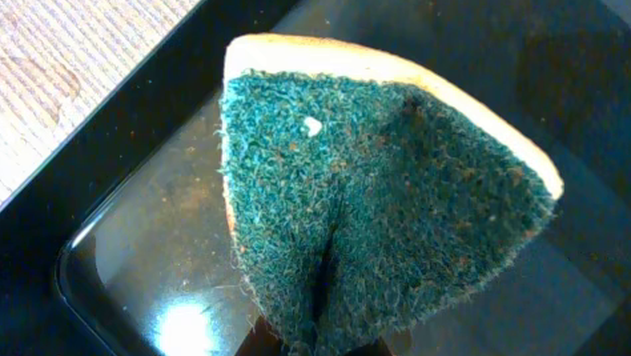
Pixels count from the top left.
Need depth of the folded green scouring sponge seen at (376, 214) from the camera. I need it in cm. The camera is 7.1 centimeters from the folded green scouring sponge seen at (376, 214).
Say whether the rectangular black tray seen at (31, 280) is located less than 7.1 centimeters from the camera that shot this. No
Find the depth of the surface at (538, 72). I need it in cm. Roughly 15.5 centimeters from the viewpoint.
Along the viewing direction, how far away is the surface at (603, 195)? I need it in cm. Estimated at 15.3 centimeters.
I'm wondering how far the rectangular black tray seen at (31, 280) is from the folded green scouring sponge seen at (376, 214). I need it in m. It's about 0.131 meters.
